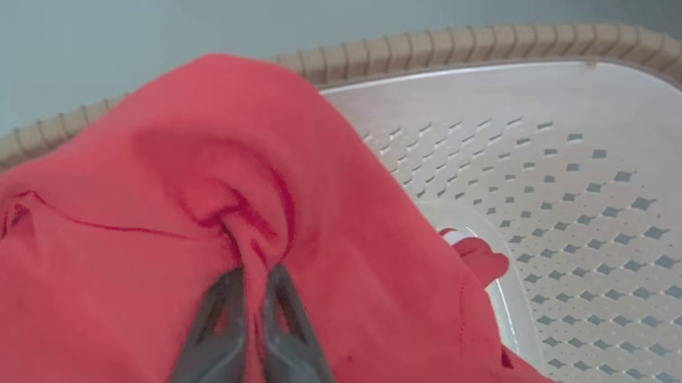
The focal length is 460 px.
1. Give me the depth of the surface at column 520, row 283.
around 286 millimeters
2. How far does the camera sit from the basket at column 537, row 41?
around 188 millimeters
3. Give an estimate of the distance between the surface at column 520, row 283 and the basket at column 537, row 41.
around 151 millimeters
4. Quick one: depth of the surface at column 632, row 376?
around 225 millimeters
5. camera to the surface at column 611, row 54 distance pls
around 192 millimeters
